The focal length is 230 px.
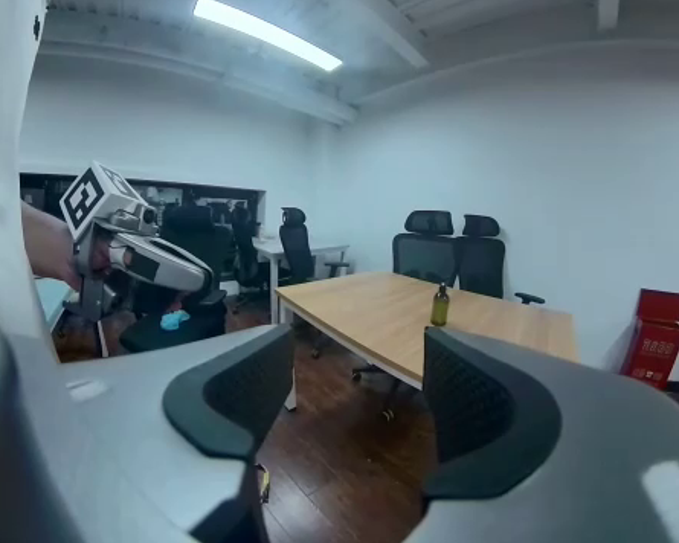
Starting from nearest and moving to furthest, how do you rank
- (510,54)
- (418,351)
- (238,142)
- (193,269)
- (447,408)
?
(447,408) → (193,269) → (418,351) → (510,54) → (238,142)

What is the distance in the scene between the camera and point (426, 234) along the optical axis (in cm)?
137.7

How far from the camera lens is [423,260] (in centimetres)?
137.4

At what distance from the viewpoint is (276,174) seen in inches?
96.85

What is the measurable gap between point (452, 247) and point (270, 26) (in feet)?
5.48

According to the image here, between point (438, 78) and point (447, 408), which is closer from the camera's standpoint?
point (447, 408)

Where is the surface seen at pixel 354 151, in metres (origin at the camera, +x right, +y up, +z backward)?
(0.152, 1.309, -2.295)

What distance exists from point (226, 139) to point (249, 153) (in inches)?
11.19

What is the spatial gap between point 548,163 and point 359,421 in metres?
1.90

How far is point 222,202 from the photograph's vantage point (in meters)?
2.27

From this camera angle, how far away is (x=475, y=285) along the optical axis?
1402 mm

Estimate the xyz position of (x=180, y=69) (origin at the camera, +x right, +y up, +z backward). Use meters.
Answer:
(-1.424, 1.611, -1.292)

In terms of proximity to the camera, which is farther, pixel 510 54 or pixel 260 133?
pixel 260 133

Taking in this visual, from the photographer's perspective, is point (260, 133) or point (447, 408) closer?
point (447, 408)

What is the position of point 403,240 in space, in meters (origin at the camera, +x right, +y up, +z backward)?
(0.417, 0.197, -1.451)

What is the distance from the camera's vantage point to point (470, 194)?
1.50 metres

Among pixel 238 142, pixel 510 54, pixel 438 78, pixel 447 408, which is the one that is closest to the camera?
pixel 447 408

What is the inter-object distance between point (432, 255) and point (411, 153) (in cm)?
106.7

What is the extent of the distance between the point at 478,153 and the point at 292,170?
6.659 feet

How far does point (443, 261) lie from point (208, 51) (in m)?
2.58

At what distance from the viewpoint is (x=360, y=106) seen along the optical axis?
2142 mm

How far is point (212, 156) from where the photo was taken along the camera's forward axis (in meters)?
2.01

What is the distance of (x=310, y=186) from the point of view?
2736 millimetres
